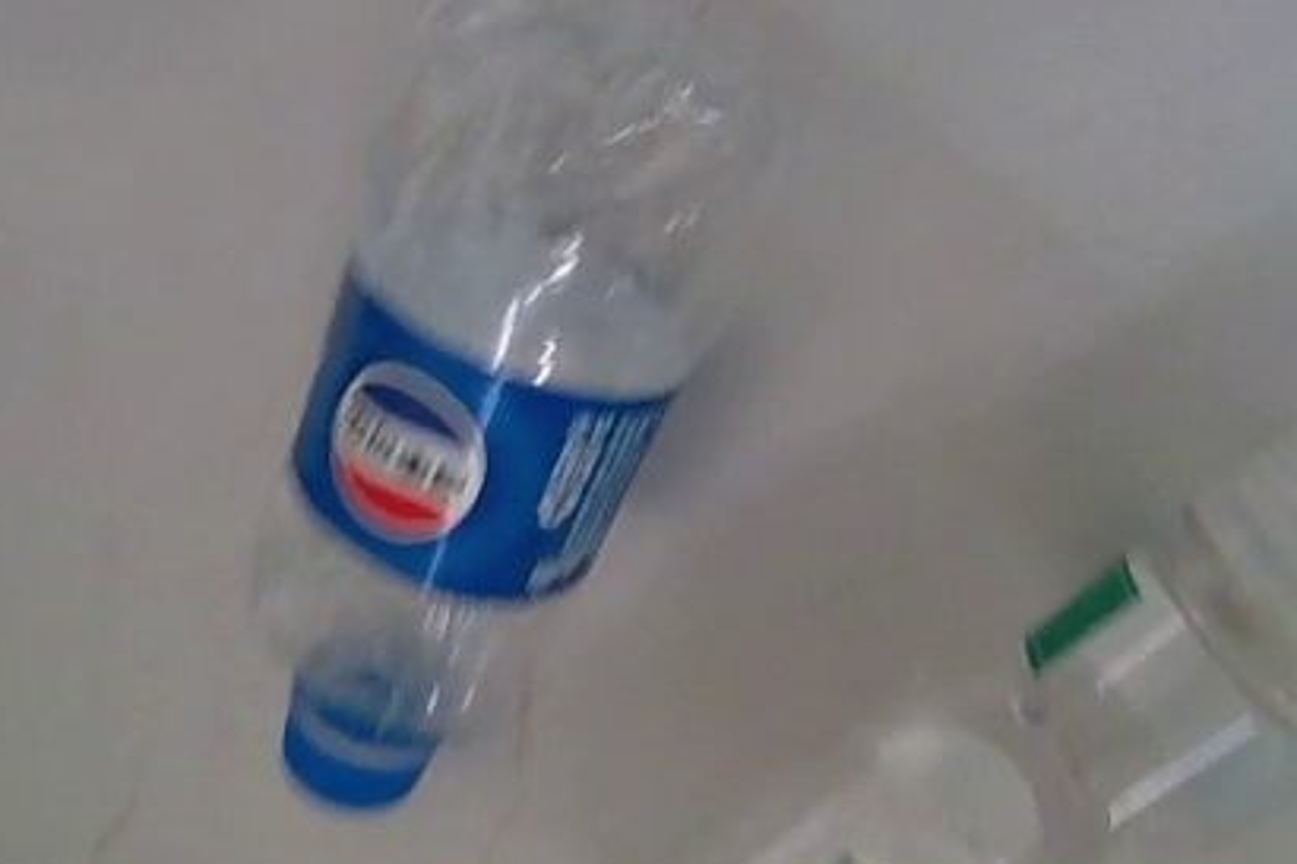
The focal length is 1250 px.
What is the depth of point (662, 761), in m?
0.249
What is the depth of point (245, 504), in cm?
27.7
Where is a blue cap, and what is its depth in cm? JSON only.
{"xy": [362, 761], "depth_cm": 23.7}
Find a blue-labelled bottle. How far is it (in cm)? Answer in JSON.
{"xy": [517, 340], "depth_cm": 17.6}
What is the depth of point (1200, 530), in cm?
16.7
